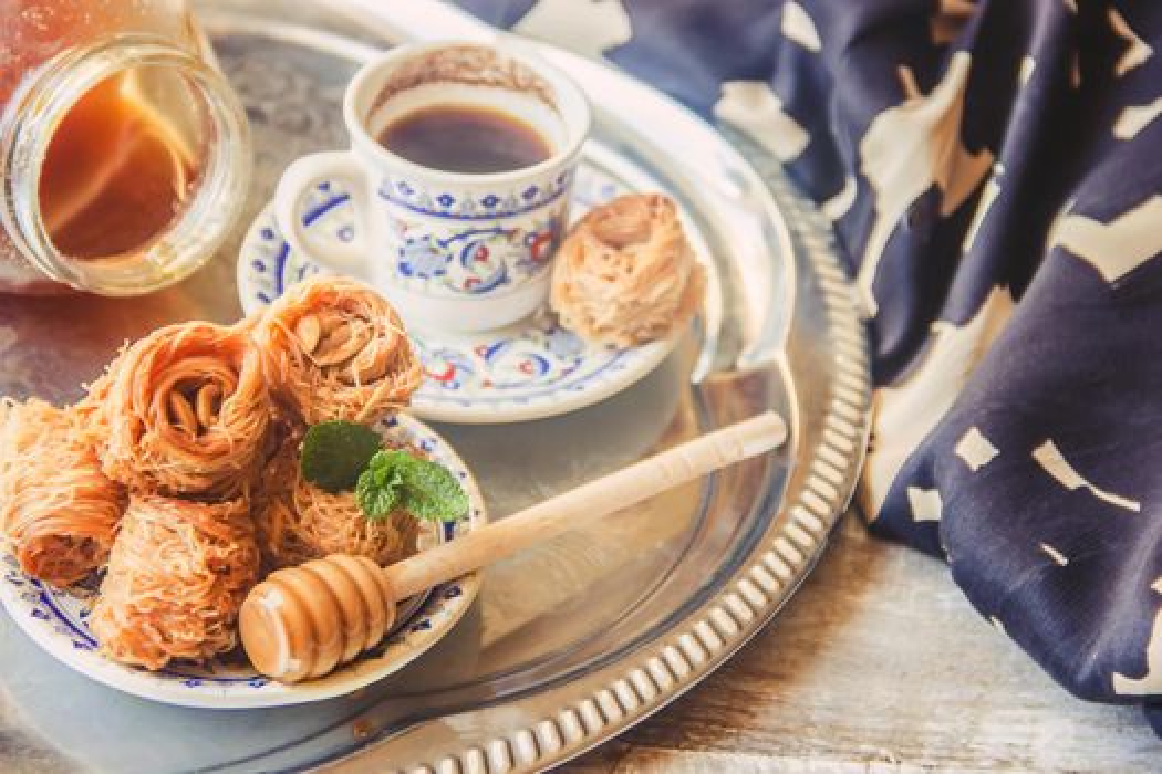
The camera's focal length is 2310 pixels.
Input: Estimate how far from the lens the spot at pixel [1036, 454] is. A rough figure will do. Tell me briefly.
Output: Looking through the camera, the spot at pixel [1036, 454] is about 62 cm away.
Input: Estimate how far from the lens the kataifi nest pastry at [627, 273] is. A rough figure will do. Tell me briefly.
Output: Looking through the camera, the kataifi nest pastry at [627, 273] is about 65 cm away.
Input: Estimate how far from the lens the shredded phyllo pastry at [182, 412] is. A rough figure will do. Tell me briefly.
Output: Looking through the camera, the shredded phyllo pastry at [182, 412] is about 54 cm away.
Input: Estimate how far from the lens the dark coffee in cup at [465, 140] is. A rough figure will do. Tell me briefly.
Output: Looking through the camera, the dark coffee in cup at [465, 140] is about 67 cm away.
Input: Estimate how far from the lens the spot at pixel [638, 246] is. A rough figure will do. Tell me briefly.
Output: Looking through the camera, the spot at pixel [638, 246] is about 65 cm away.
